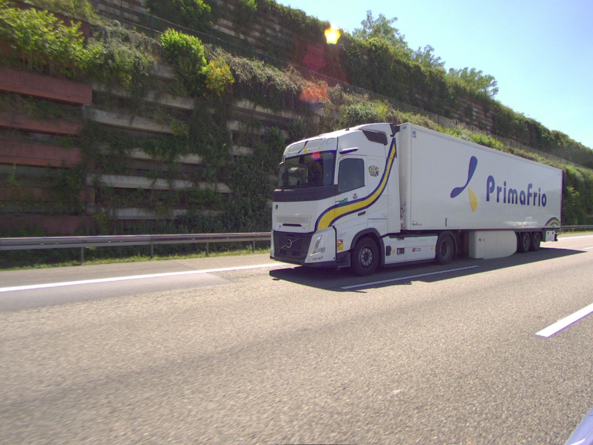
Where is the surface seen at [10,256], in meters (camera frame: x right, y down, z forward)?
(-8.89, 1.03, 11.97)

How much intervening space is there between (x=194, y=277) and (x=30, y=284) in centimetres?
331

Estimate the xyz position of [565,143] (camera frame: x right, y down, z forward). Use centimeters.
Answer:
(5061, -1429, 6656)

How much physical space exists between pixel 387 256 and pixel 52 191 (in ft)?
39.1

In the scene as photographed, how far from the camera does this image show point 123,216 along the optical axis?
15.0 m

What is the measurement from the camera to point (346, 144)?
8.94 m

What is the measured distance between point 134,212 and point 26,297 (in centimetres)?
870

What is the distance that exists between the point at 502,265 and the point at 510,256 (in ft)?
9.83

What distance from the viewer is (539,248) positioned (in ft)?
54.3

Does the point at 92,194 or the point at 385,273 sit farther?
the point at 92,194

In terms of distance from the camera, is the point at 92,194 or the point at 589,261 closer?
the point at 589,261

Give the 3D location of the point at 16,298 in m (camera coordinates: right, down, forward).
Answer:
(-4.82, 1.26, 6.61)

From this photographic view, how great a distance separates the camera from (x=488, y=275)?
30.3ft

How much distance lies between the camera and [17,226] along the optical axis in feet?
42.0

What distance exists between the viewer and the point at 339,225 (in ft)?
28.8

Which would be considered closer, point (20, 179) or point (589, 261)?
point (589, 261)

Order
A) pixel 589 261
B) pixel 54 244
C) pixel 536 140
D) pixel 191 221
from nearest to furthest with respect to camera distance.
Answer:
pixel 54 244
pixel 589 261
pixel 191 221
pixel 536 140

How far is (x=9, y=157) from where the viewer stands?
42.7ft

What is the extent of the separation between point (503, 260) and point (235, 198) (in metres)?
11.7

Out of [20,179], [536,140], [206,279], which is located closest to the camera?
[206,279]

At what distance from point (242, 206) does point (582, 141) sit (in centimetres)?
8568

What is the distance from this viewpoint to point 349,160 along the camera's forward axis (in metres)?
8.89

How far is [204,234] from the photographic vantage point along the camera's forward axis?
44.1ft
